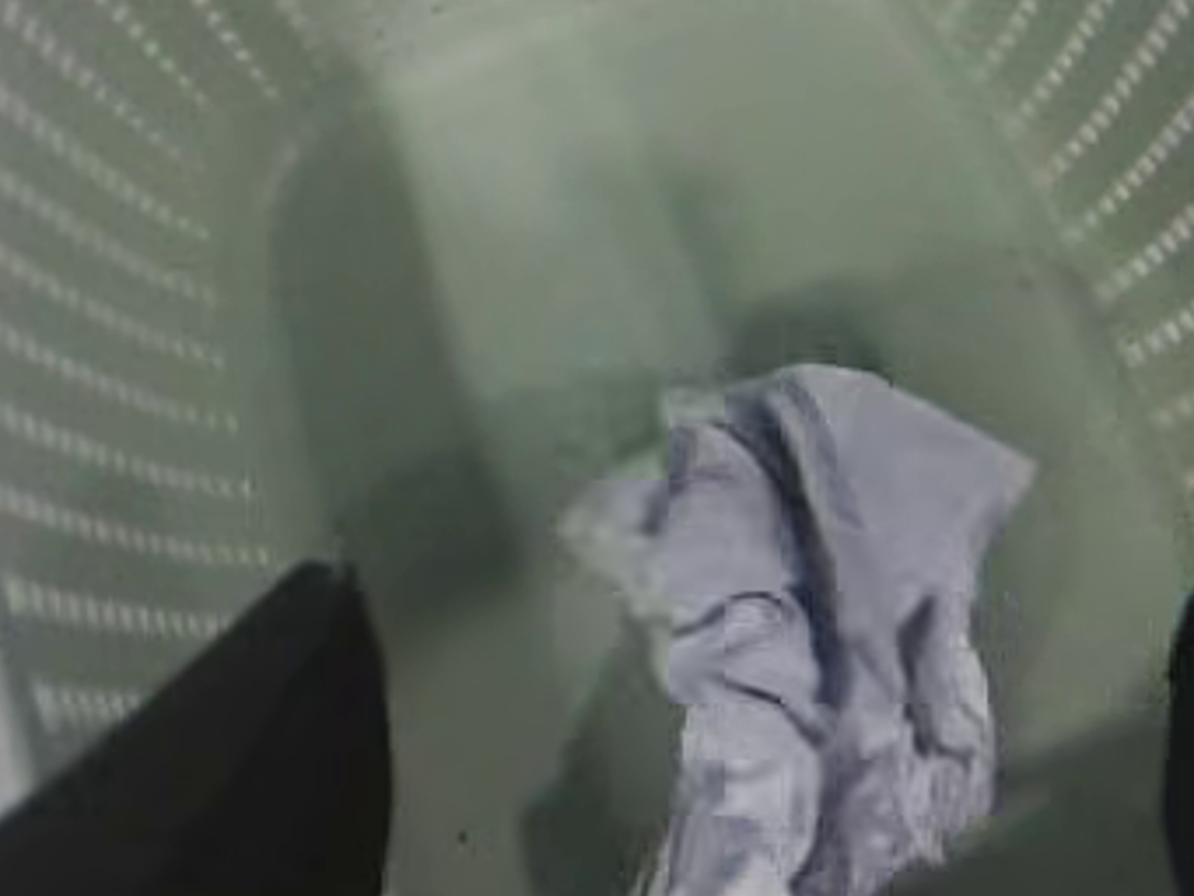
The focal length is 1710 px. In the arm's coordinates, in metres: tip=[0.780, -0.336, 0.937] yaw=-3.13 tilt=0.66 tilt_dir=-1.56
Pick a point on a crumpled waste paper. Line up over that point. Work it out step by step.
Crumpled waste paper: pixel (800, 698)
Where the gripper would land: (760, 621)
Error right in the image ~ 0.005 m
Error up in the image ~ -0.009 m
Image right, in the arm's axes = (cos(yaw), sin(yaw)) = (cos(-3.13), sin(-3.13)) = (-1.000, -0.012)
Image up, in the arm's axes = (-sin(yaw), cos(yaw)) = (0.012, -1.000)
Move = error right * image right + error up * image up = 0.005 * (-1.000, -0.012) + (-0.009) * (0.012, -1.000) = (-0.005, 0.009) m
Goal = tip + move = (0.780, -0.336) + (-0.005, 0.009) = (0.775, -0.327) m
Distance to move = sqrt((-0.005)**2 + 0.009**2) = 0.010 m
Already lined up (within 0.02 m)? 0.010 < 0.02, so yes
